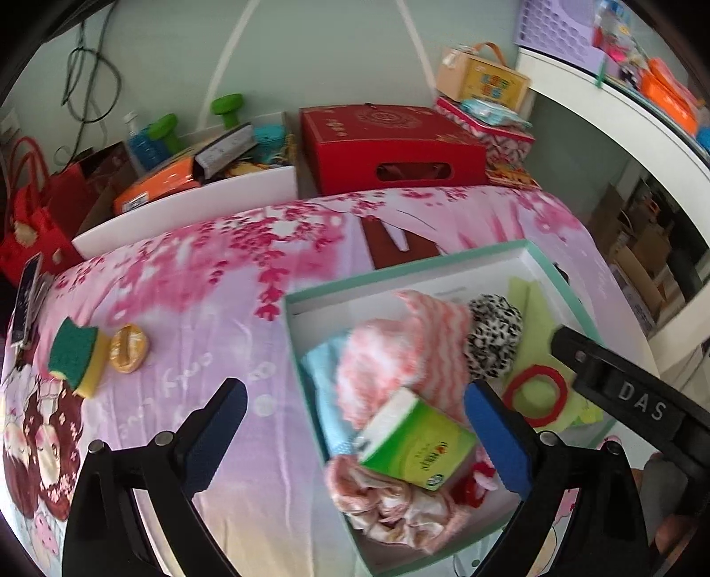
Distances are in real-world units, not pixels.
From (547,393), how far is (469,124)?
1.783 feet

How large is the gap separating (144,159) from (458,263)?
65.8cm

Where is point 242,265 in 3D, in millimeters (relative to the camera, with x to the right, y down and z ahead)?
(-121, -43, 276)

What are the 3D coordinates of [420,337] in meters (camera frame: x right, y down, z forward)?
(0.036, 0.017, 0.141)

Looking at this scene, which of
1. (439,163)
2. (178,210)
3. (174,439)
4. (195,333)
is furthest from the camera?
(439,163)

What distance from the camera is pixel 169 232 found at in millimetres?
316

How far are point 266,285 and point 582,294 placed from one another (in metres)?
0.388

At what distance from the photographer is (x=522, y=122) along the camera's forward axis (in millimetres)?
425

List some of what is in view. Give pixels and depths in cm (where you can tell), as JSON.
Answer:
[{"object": "light green cloth", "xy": [522, 292], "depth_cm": 26.3}, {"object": "blue cloth", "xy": [321, 363], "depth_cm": 18.2}, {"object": "big red box", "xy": [391, 147], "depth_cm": 39.1}, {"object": "red ring", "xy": [535, 392]}, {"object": "bed sheet", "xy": [186, 275], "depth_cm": 26.6}, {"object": "green tissue pack", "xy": [417, 441], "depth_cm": 13.0}]

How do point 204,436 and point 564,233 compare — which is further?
point 564,233

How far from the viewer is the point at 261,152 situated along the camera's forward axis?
0.447 meters

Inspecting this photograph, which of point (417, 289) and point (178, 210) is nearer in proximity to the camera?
point (417, 289)

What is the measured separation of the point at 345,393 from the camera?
0.157 m

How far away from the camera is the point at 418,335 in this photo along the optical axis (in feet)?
0.464

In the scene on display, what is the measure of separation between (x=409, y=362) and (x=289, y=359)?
0.388 feet

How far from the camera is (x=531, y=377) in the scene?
0.187 metres

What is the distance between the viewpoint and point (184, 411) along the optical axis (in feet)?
0.618

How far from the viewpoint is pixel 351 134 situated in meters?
0.388
